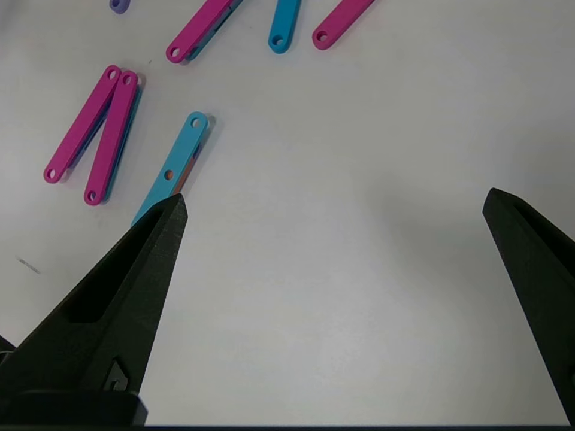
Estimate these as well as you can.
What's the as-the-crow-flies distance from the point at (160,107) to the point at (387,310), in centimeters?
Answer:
They're about 26.9 centimeters apart.
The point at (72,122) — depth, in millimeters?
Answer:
Maybe 399 millimeters.
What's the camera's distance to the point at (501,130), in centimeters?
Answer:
Its depth is about 26.5 centimeters.
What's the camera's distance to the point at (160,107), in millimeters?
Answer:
I'd estimate 366 millimeters.
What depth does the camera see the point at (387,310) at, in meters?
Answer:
Depth: 0.271 meters.
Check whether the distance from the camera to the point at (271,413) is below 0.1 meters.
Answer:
no
